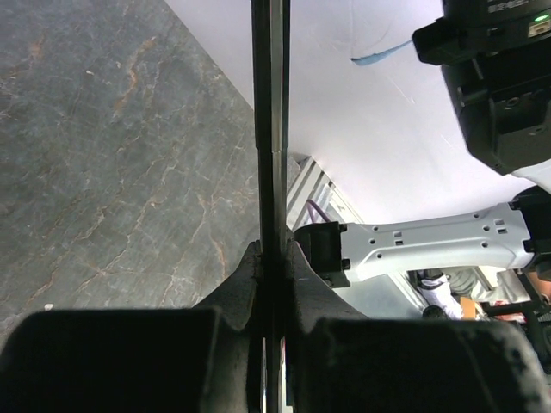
**Guess how far the spot at 358,204 is from the lens.**
About 77.1cm.

**Work out how far the spot at 252,115 is from the spot at 232,38.**
It's about 14.0cm.

**The spot at 283,80 from the spot at 532,215, distance?**
Approximately 37.0cm.

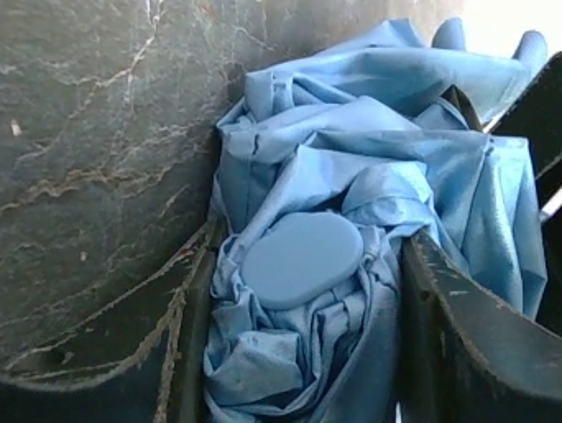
**Guess how far the spot at 395,198 is from the lens.**
About 12.4cm.

**Work out how far the spot at 245,27 is from the spot at 337,336.**
It's about 8.3cm.

**The spot at 345,12 from the spot at 178,196, distance?**
Approximately 13.1cm.

